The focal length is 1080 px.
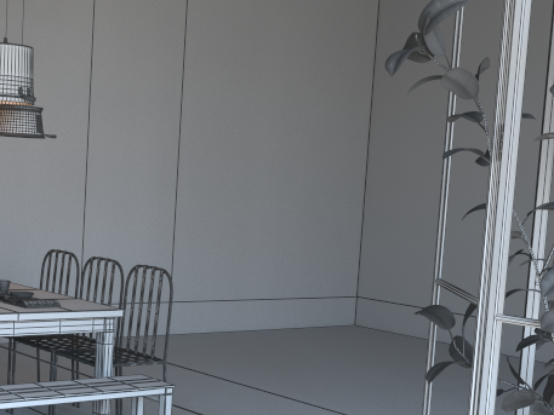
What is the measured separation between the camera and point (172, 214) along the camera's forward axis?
10093 mm

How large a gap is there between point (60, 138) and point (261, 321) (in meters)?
2.95

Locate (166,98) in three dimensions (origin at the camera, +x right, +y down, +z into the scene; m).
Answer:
(-1.02, -1.00, 9.97)

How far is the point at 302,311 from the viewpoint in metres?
11.3

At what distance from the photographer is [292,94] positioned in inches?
433

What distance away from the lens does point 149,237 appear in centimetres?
993

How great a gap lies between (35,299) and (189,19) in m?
5.18

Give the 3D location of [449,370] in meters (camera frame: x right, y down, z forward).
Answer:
(1.46, 1.39, 9.15)

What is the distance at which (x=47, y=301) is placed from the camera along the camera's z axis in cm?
543

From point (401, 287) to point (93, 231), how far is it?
3501mm

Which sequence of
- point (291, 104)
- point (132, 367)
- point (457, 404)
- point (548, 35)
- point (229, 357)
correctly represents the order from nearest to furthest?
point (457, 404) → point (132, 367) → point (229, 357) → point (548, 35) → point (291, 104)

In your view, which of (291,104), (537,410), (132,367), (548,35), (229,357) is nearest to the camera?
(537,410)

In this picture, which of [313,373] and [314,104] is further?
[314,104]

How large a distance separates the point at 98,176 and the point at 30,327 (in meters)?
4.39

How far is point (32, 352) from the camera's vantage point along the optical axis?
28.2 feet

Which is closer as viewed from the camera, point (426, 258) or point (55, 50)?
point (55, 50)

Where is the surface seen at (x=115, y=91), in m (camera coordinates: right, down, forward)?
(-1.43, -1.03, 9.60)

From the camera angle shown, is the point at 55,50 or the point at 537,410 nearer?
the point at 537,410

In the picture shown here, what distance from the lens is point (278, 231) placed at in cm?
1098

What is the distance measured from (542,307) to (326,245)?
2.44 metres

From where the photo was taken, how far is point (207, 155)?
33.9ft

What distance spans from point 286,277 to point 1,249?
3.27m

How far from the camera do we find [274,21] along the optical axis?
1078 cm
